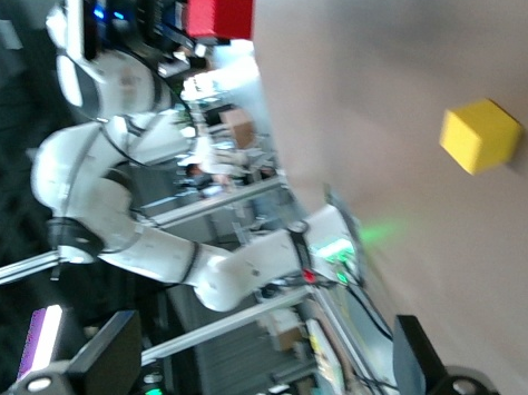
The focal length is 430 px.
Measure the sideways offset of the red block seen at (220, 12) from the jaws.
Best guess: 2.6 in to the left.
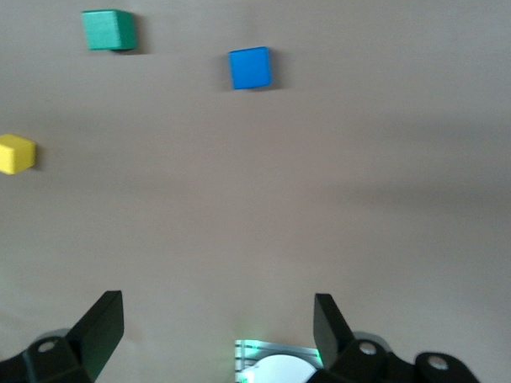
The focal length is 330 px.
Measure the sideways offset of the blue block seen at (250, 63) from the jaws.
Best guess: 0.9 in to the right.
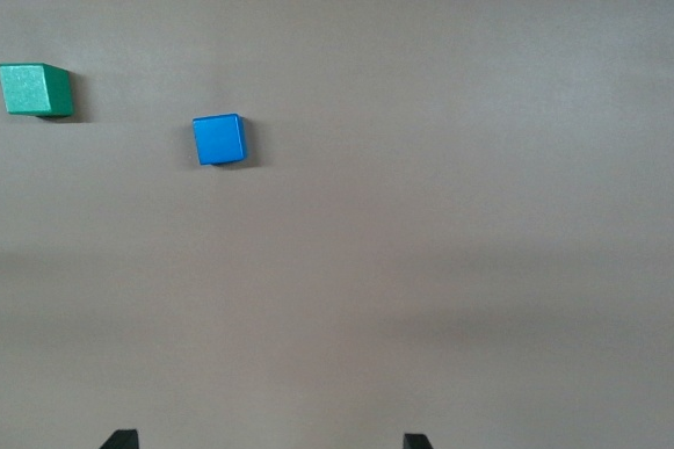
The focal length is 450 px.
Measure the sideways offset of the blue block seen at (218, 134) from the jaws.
Best guess: 3.2 in to the left.
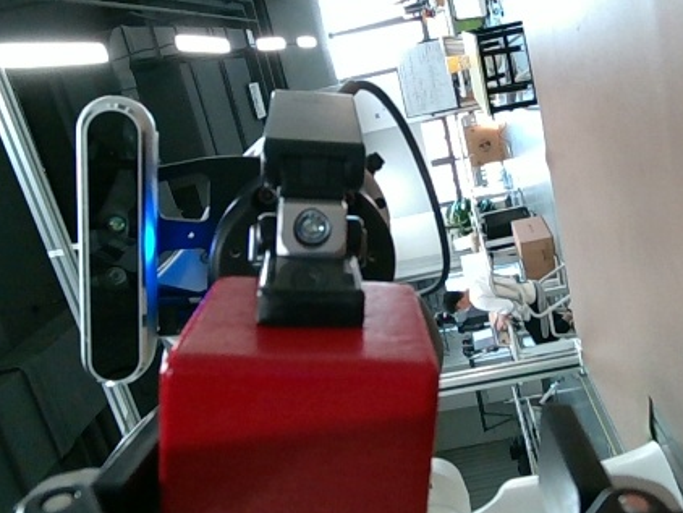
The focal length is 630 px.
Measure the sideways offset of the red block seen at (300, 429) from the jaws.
Best guess: 0.4 in to the left.
